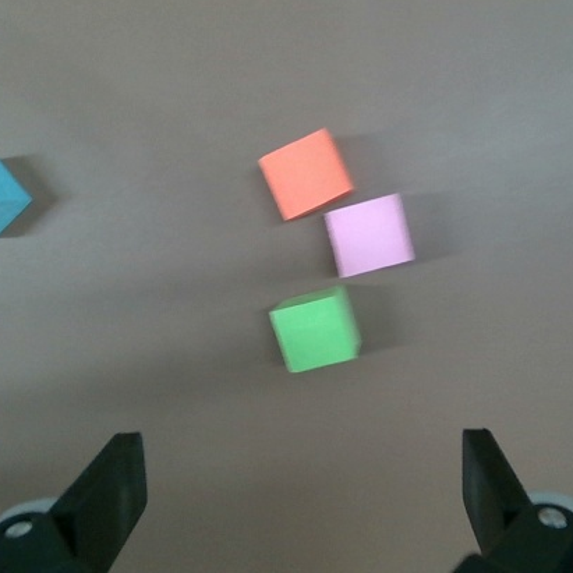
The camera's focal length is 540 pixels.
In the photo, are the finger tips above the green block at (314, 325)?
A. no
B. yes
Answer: A
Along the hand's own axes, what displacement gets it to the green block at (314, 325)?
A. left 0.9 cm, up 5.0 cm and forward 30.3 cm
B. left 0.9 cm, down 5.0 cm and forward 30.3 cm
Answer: B
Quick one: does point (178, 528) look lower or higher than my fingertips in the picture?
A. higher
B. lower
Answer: B
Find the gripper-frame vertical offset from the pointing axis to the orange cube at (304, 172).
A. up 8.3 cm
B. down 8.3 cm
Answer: A
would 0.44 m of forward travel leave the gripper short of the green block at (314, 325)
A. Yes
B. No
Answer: B
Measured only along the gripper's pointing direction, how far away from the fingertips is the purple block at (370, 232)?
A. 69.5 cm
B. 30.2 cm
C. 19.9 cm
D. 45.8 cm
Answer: B
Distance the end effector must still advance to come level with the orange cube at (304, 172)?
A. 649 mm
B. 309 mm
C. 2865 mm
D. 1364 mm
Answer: B
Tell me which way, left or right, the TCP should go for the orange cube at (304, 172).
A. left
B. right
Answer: A
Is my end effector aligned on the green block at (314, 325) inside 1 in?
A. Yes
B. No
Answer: B
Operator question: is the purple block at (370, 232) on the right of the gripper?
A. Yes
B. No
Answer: A
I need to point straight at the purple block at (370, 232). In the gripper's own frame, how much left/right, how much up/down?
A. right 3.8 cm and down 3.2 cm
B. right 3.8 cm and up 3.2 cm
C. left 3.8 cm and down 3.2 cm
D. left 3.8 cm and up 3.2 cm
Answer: B
